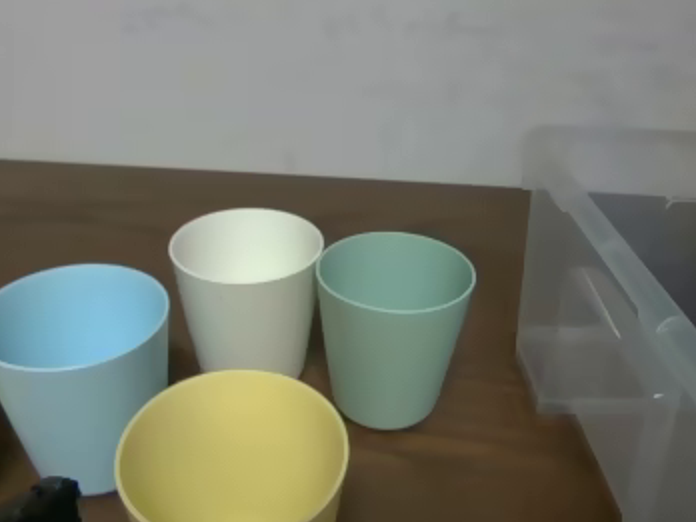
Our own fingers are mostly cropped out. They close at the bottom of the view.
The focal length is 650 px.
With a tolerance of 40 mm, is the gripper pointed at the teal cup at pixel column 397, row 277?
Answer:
no
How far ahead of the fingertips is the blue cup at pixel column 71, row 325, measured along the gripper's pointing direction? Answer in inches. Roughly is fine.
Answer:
7 in
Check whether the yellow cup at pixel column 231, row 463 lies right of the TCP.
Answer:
no
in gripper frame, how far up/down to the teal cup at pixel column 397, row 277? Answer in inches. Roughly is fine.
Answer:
3 in down
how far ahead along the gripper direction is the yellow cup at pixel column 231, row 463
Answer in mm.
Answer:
129 mm
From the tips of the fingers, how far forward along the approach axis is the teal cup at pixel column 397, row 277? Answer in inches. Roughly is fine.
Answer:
10 in
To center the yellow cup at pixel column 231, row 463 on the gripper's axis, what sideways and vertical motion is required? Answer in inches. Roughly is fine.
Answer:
2 in left and 4 in down
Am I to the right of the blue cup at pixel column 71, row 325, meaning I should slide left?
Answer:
yes
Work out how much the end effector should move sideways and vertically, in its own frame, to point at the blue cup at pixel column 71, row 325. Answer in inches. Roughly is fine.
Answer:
6 in left and 3 in down
